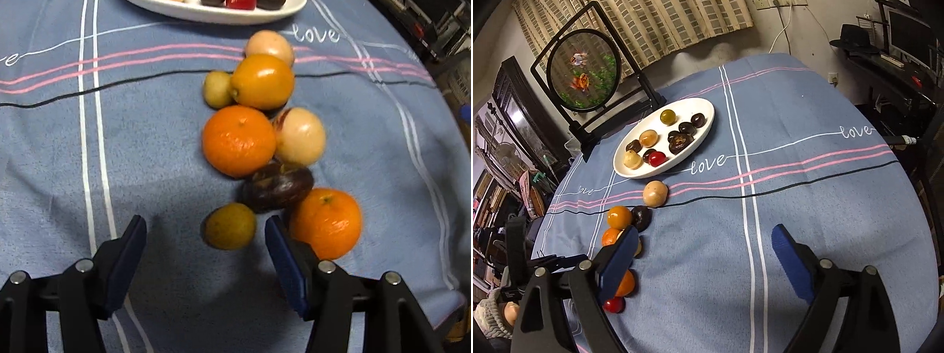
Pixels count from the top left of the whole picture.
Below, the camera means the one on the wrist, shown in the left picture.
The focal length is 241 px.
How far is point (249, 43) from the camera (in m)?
0.194
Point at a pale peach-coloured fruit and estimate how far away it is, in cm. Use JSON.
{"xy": [301, 136], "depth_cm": 14.2}
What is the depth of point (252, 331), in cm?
11.2
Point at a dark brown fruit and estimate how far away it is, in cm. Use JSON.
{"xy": [277, 188], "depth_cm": 12.6}
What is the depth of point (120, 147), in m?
0.155
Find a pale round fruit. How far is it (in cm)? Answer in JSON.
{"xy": [269, 47], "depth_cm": 18.2}
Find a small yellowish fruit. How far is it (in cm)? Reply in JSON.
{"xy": [217, 89], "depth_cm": 16.3}
